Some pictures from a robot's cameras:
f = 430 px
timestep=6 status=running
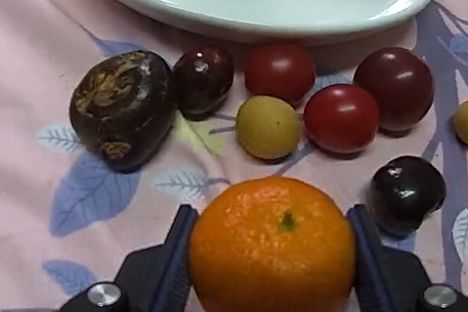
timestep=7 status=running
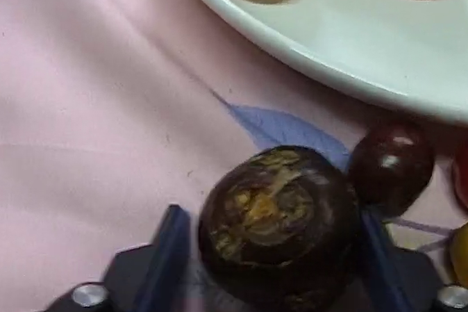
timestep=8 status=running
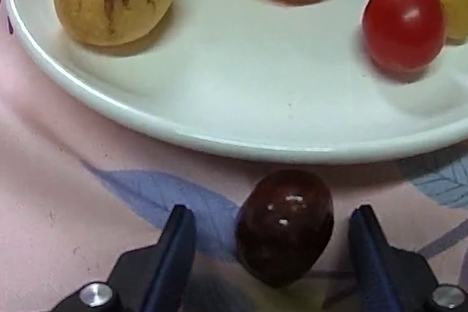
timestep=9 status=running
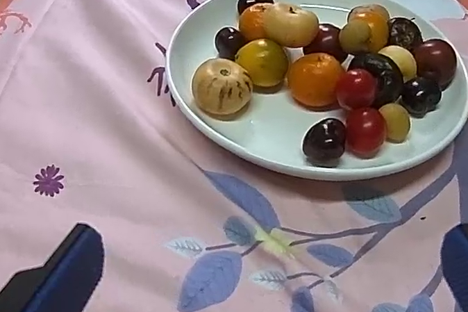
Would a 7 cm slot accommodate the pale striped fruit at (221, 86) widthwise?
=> Yes
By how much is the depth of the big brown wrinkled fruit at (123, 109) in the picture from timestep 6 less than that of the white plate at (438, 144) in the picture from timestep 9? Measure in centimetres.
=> 12.6 cm
